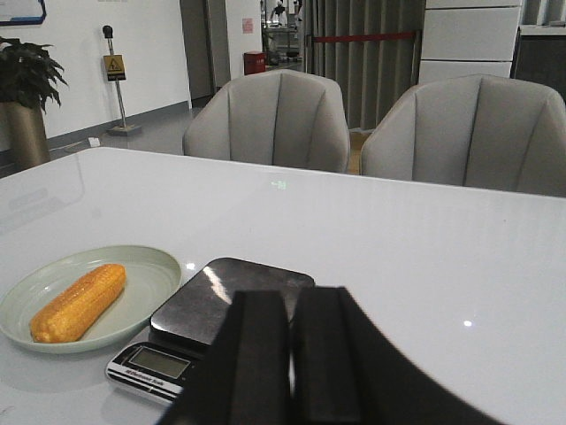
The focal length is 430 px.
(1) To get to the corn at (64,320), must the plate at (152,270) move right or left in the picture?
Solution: left
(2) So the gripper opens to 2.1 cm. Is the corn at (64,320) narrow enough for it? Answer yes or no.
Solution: No.
